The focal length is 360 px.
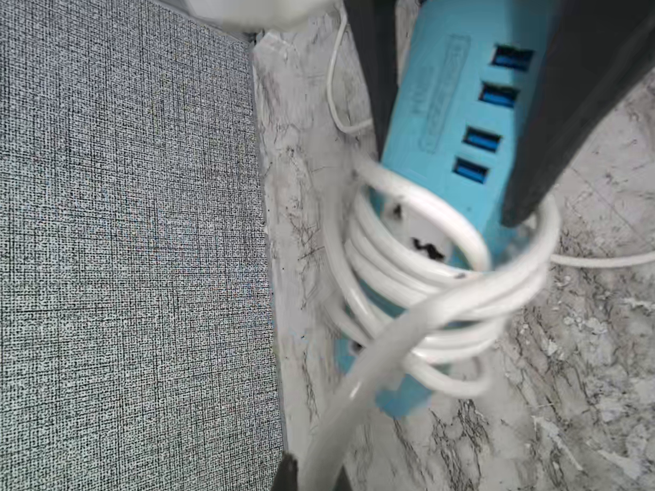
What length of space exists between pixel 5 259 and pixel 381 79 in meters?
0.49

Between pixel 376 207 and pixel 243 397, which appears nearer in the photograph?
pixel 376 207

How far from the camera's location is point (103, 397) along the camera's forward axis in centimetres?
44.0

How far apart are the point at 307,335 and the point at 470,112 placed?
0.46 metres

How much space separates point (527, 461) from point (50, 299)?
0.55 meters

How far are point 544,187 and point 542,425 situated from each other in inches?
11.56

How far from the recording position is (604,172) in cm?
30.4

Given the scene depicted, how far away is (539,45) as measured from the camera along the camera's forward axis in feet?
0.31

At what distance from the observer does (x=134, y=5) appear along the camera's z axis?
1.861 feet

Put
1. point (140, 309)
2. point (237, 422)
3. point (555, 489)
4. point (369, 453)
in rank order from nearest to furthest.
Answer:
point (555, 489)
point (369, 453)
point (140, 309)
point (237, 422)

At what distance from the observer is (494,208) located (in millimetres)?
110

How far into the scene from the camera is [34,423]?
388mm

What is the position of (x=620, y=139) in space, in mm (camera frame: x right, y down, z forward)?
(223, -75, 299)

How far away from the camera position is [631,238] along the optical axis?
0.947 feet

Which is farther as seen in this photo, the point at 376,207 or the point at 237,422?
the point at 237,422

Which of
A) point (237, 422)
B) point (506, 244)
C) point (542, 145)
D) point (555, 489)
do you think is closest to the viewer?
point (542, 145)

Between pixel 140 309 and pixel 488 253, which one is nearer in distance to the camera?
pixel 488 253

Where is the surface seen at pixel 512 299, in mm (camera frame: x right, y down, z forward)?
(56, 16, 114)

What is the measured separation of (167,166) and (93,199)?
121mm

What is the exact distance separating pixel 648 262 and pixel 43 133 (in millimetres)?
648

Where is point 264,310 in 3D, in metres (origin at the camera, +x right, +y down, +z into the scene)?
(-0.113, 0.111, 0.620)

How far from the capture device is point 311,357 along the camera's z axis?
519 mm

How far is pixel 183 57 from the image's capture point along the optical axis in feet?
2.01
